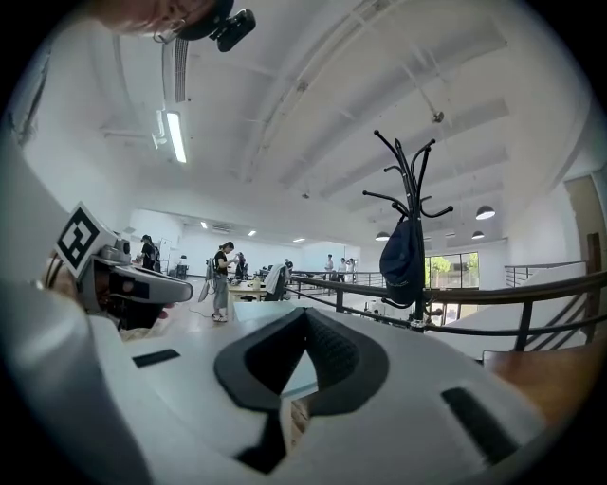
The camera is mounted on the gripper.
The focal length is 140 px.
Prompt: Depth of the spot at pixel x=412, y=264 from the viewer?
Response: The spot at pixel x=412, y=264 sits about 37.9 centimetres away.

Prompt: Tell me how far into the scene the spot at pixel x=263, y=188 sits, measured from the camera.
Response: 397.5 centimetres, roughly.

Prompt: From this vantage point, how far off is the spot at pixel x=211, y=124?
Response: Somewhere near 188.6 centimetres.

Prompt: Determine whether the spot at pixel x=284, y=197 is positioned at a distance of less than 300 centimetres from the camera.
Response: No

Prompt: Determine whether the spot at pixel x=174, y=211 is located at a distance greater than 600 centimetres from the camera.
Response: No

